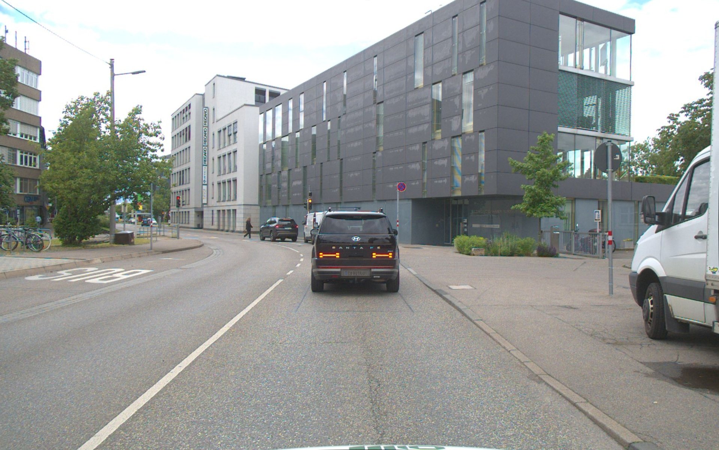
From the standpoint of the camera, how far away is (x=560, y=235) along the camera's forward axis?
2973 centimetres

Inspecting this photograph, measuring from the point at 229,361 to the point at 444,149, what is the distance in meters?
29.3

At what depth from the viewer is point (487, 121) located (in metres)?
31.2

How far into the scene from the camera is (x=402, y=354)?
22.8ft

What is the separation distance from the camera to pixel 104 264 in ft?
68.8

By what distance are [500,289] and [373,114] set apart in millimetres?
30895

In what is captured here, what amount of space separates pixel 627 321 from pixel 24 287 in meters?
12.7

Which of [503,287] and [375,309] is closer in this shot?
[375,309]

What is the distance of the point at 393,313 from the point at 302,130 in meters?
47.0

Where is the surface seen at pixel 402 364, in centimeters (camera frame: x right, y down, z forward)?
(40, 147, 653)

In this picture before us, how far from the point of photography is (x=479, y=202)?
36604 mm

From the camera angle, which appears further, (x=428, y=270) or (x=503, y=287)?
(x=428, y=270)

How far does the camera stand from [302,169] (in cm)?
5509

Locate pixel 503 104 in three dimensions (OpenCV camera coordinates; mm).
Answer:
(6996, -5638, 30758)

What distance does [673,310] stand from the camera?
23.5 feet

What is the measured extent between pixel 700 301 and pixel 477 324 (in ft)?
10.2

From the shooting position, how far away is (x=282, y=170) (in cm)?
5968

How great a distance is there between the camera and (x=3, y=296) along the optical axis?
12275mm

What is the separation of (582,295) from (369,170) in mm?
31688

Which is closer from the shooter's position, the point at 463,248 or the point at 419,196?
the point at 463,248

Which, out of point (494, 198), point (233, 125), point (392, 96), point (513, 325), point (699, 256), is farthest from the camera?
point (233, 125)

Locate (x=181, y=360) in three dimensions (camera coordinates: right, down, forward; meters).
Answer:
(-1.99, 1.44, 6.54)

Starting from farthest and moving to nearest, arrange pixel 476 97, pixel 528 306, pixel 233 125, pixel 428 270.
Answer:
1. pixel 233 125
2. pixel 476 97
3. pixel 428 270
4. pixel 528 306
